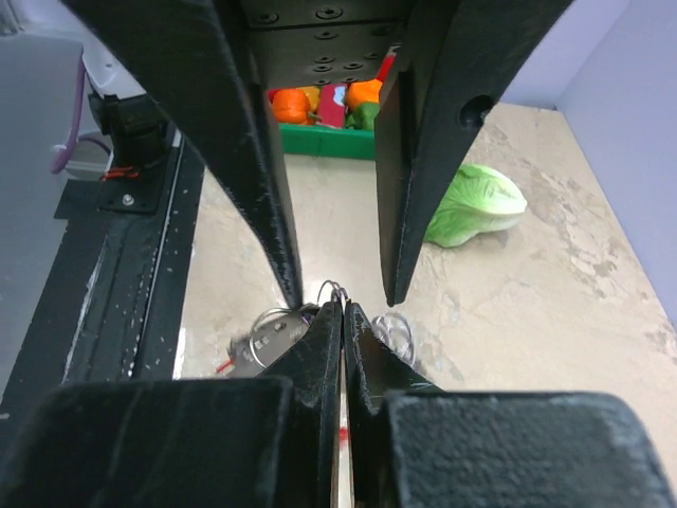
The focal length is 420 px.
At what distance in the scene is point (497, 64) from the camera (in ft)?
0.266

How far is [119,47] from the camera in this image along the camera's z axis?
6.9 cm

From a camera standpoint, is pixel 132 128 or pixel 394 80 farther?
pixel 132 128

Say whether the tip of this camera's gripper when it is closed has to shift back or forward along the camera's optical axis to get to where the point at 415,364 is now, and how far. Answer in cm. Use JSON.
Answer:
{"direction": "forward", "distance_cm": 36.1}

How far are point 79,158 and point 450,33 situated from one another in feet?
2.076

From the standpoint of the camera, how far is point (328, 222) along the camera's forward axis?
600 mm

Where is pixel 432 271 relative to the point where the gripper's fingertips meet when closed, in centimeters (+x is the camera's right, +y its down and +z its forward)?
(12.2, -0.2, 44.2)

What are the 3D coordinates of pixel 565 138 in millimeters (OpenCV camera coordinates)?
(444, -248, 838)

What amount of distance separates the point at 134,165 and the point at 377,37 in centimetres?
54.7

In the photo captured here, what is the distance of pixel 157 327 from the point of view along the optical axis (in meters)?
0.474

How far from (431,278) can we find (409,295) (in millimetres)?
45

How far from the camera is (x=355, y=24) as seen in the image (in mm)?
100

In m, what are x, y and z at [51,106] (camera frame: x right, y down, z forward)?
(-0.438, -0.228, 0.609)

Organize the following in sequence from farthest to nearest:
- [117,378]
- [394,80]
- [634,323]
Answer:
[634,323] → [117,378] → [394,80]

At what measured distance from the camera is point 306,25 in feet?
0.320

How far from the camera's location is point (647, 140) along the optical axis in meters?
0.689

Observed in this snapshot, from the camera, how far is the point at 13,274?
1.526ft

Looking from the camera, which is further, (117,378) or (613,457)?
(117,378)

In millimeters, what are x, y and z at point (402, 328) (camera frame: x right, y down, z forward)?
(71, 87, 533)

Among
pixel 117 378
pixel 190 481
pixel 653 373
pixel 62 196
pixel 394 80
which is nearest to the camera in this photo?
pixel 190 481

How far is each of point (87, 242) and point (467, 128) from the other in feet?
1.754

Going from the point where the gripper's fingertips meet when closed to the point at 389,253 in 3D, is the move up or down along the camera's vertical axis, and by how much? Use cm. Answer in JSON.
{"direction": "up", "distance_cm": 2.0}

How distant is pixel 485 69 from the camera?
0.082m

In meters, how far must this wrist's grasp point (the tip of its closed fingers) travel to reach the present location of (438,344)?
0.409

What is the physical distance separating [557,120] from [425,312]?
58.8 centimetres

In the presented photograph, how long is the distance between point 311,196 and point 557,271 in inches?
15.58
